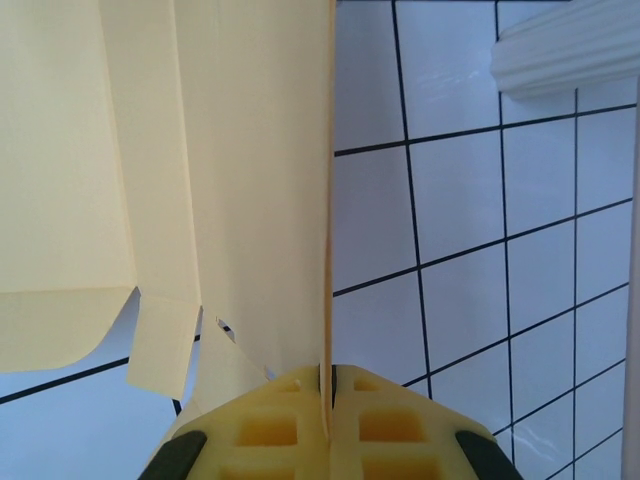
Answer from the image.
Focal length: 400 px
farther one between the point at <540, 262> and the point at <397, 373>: the point at <540, 262>
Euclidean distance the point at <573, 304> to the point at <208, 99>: 427 millimetres
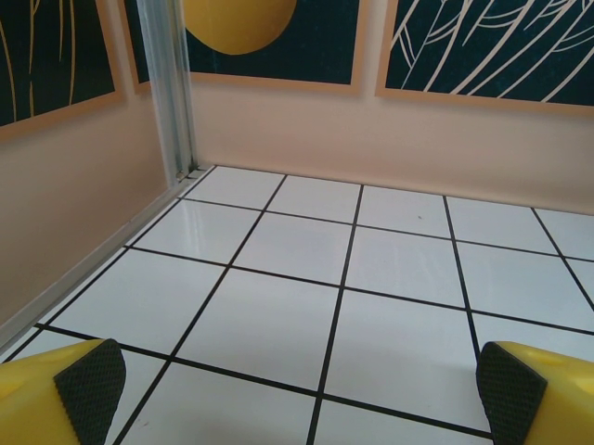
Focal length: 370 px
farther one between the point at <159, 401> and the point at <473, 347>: the point at <473, 347>
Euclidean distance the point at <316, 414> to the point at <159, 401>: 92 millimetres
